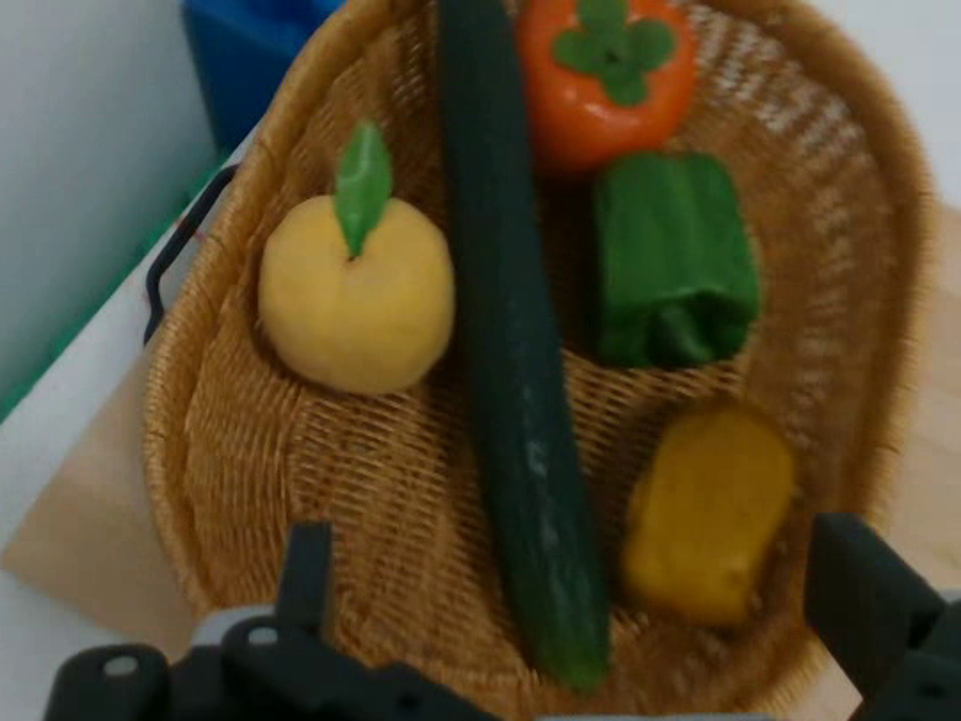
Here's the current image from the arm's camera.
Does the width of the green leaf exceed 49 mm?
No
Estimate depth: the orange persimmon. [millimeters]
450 mm
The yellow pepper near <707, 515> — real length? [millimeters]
84 mm
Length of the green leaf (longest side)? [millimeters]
50 mm
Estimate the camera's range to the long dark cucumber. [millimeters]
399 mm
